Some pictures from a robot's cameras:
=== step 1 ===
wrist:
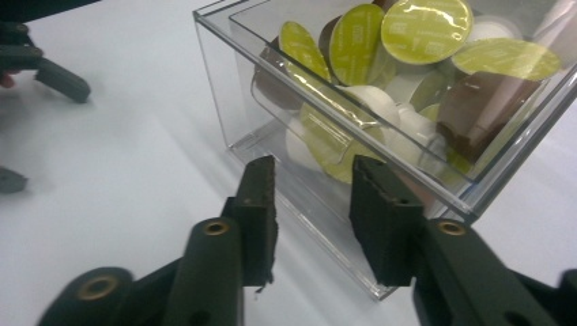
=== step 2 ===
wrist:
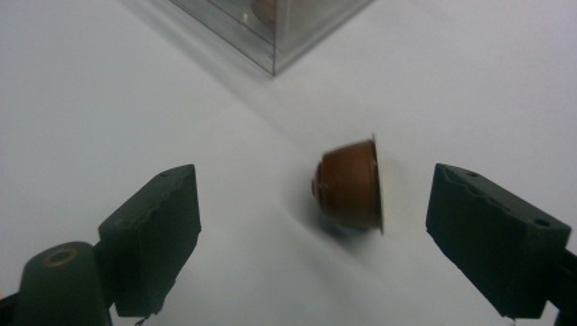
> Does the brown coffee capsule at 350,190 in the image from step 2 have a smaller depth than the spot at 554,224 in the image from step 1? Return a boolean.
true
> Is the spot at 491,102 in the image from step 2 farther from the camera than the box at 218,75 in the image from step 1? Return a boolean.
true
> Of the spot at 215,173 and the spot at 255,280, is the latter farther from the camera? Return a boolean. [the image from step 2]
false
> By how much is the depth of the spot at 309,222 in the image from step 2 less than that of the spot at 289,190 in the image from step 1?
4.6 centimeters
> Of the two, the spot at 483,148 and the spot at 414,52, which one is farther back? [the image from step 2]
the spot at 414,52
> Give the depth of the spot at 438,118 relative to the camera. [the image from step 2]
approximately 21.2 centimeters
